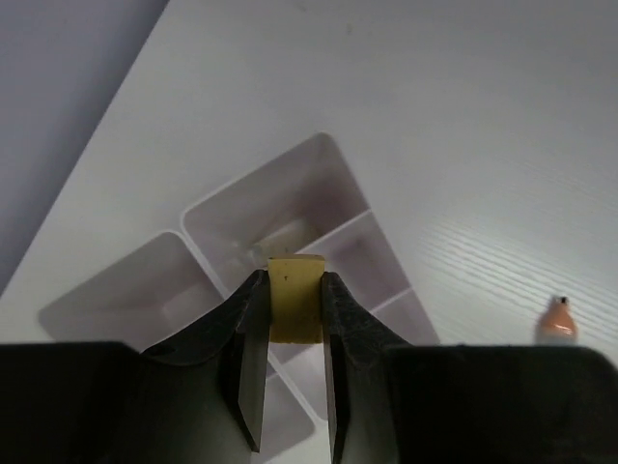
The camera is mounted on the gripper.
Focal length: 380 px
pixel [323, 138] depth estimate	0.202 metres
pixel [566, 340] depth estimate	0.285 metres
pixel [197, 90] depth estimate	0.361 metres
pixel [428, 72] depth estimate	0.337 metres
